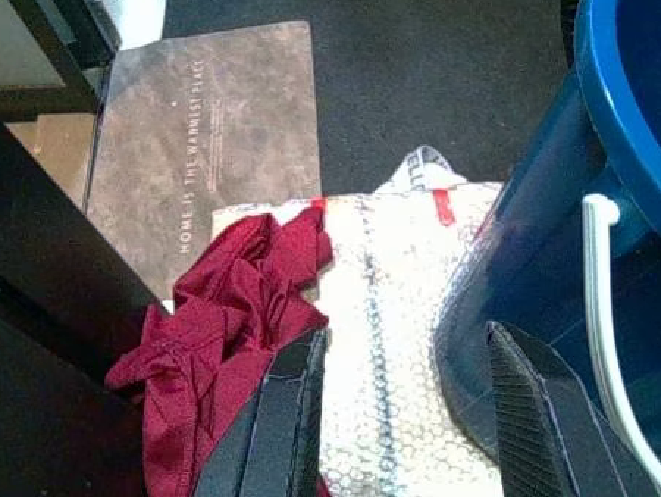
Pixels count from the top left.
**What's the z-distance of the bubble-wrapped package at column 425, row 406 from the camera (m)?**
0.496 metres

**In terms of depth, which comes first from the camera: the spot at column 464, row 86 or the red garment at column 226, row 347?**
the red garment at column 226, row 347

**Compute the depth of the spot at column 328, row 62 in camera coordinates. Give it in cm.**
105.3 centimetres

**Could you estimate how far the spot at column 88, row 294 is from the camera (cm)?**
41.9 centimetres

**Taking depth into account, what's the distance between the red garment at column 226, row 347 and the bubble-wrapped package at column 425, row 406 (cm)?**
17.1 centimetres

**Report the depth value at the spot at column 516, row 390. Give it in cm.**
9.4 centimetres

